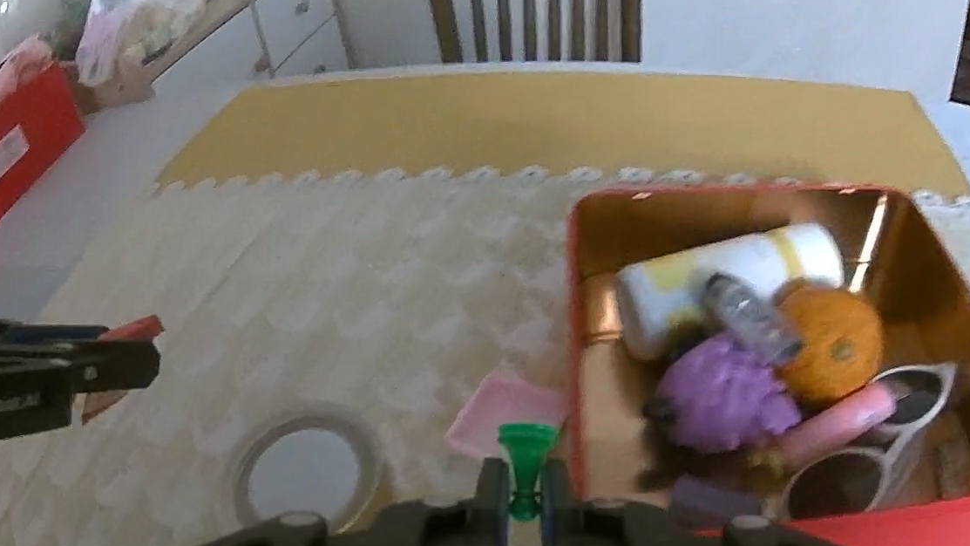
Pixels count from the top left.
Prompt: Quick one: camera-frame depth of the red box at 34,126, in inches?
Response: Approximately 23 in

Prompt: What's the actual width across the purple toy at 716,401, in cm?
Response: Approximately 5 cm

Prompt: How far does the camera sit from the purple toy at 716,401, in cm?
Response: Approximately 24 cm

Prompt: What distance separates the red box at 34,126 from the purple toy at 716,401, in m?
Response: Approximately 0.77 m

